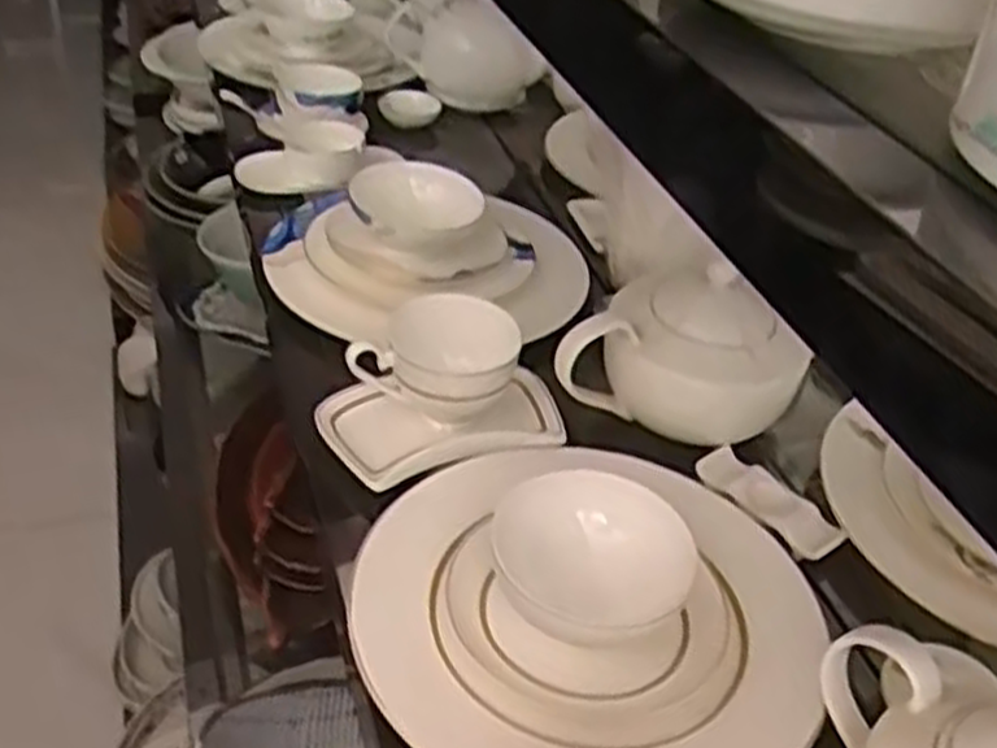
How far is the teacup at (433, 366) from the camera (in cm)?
68.1
